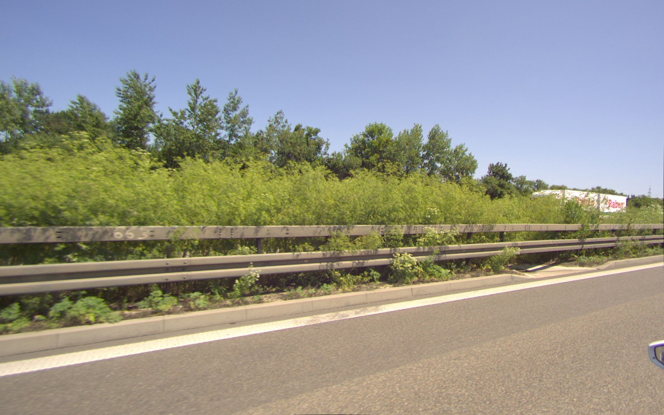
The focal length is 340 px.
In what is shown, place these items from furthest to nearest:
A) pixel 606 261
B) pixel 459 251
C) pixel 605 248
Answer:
pixel 605 248 > pixel 606 261 > pixel 459 251

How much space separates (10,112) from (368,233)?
29632 millimetres

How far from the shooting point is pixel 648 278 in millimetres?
8003

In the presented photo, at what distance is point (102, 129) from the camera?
1037 inches

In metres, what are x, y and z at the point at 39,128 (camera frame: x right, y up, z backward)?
(-22.36, 5.93, -25.84)

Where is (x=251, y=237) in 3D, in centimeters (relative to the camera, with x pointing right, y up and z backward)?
(-133, -42, -550)

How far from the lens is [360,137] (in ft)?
142

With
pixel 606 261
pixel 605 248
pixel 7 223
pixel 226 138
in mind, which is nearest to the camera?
pixel 7 223

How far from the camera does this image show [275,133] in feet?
111

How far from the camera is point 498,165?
53746 mm

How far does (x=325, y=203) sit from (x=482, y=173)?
50644mm

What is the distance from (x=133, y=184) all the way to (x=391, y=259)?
446 cm

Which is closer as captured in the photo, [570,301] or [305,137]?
[570,301]

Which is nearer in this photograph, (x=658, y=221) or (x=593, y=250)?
(x=593, y=250)

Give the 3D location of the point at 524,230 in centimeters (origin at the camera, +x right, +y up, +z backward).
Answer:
(579, -60, -1038)

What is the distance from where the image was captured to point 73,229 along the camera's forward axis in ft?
13.8

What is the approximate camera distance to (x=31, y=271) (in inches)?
153

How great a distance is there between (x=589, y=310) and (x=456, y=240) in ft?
8.91

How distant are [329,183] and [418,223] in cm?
218

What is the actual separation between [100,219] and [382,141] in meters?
40.0

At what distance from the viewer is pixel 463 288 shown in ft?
21.3

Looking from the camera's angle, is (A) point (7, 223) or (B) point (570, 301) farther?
(B) point (570, 301)

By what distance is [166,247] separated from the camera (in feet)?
16.3
